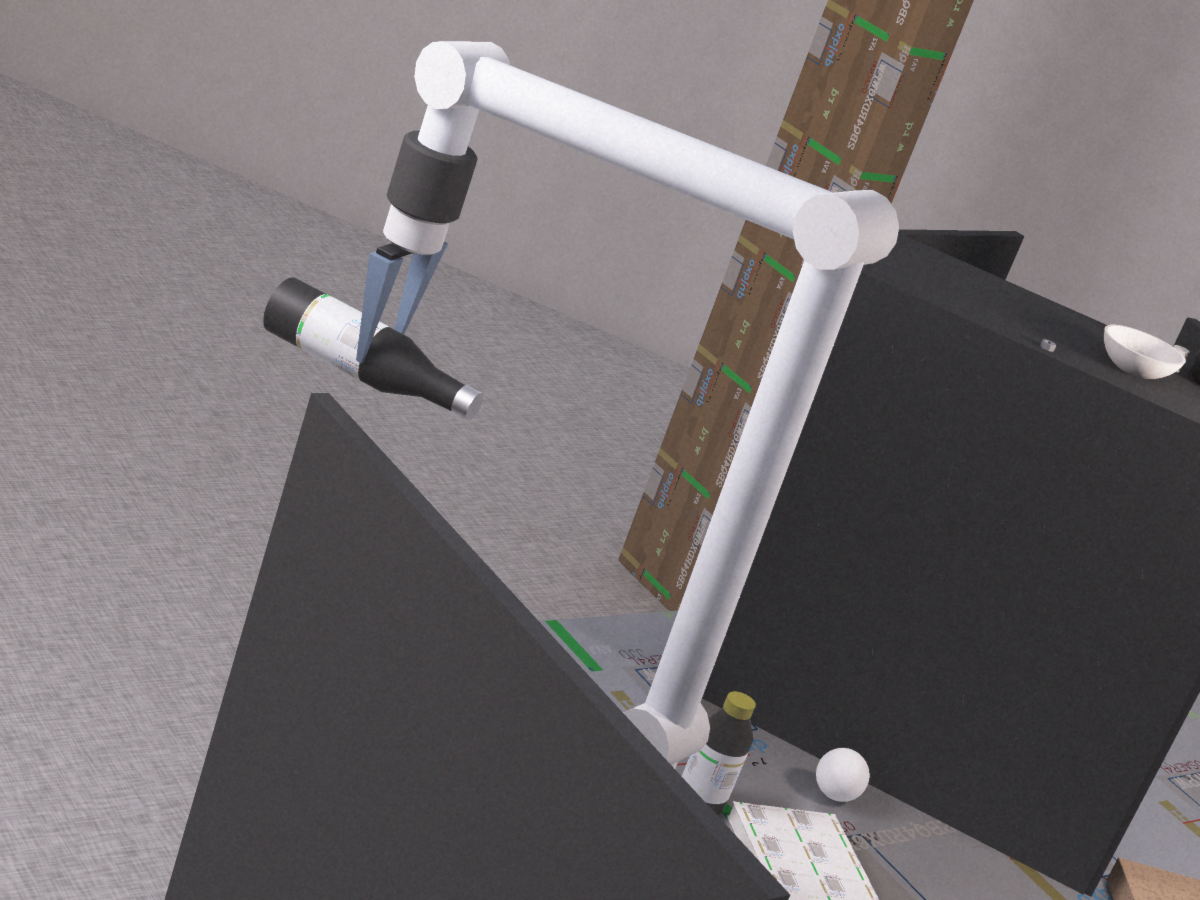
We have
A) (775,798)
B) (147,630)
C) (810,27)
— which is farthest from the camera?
(810,27)

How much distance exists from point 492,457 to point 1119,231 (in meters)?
1.63

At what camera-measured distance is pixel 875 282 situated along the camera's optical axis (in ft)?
6.71

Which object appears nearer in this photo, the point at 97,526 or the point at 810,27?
the point at 97,526

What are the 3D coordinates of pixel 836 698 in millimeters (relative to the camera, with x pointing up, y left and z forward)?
(-272, -259, 2192)

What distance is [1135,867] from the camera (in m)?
2.16

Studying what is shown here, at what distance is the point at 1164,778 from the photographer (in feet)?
8.01

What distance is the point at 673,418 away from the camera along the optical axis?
156.94 inches

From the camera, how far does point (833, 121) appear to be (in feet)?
11.91

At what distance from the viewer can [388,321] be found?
4865mm

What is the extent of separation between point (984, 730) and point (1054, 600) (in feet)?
0.56

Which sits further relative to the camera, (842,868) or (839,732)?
(839,732)

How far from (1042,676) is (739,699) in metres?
0.33

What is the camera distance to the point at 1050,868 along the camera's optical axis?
215.1 centimetres

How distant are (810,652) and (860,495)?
0.19 m

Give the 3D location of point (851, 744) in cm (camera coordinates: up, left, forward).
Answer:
(-32.3, -27.6, 220.0)

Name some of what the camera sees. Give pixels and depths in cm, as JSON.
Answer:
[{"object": "bowl", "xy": [1141, 353], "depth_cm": 207.0}, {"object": "ball", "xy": [842, 774], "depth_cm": 212.2}]

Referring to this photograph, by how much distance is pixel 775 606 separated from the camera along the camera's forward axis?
2.19m
